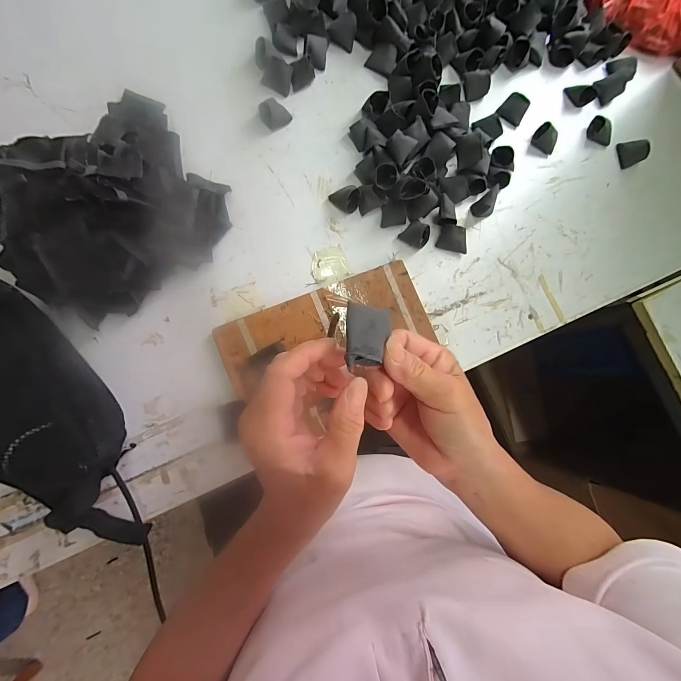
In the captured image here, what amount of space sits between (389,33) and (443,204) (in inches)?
10.90

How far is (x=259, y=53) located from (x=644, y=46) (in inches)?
26.24

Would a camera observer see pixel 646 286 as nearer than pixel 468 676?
No

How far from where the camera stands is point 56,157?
312 mm

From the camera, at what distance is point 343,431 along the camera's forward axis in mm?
170

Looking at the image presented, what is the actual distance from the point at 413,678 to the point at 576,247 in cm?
55.7

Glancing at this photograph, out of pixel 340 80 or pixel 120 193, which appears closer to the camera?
pixel 120 193

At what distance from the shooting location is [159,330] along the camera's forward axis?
1.298ft

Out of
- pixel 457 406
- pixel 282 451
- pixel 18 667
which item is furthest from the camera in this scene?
pixel 18 667

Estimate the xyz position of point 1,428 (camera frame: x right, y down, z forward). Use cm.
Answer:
(-32.6, 8.4, 29.4)

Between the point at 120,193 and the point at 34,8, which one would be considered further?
the point at 34,8

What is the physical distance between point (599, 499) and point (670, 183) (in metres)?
0.700

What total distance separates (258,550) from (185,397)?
25.2cm

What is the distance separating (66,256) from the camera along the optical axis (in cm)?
31.7

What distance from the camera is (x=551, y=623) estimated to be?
0.173 meters

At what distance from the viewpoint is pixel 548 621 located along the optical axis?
0.174m

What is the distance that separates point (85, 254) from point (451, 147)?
1.562 ft

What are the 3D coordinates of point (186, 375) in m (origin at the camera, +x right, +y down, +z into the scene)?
(-0.200, 0.045, 0.396)

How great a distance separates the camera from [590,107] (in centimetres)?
52.1

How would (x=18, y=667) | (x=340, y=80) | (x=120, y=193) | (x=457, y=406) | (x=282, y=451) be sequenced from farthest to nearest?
(x=18, y=667)
(x=340, y=80)
(x=120, y=193)
(x=457, y=406)
(x=282, y=451)

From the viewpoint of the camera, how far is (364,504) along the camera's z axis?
1.057ft

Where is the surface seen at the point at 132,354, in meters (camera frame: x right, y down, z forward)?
(-0.262, 0.017, 0.384)

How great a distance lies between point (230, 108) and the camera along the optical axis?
1.475 ft
